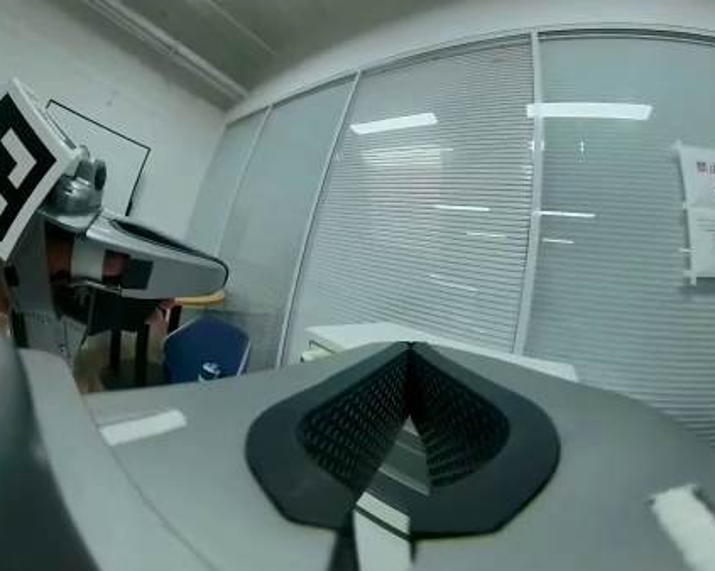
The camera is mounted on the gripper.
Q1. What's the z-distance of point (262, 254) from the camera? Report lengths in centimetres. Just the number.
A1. 157.7

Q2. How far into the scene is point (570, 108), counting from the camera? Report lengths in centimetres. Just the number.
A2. 56.7

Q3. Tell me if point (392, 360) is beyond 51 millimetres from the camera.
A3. yep

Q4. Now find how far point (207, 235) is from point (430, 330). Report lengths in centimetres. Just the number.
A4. 218.2

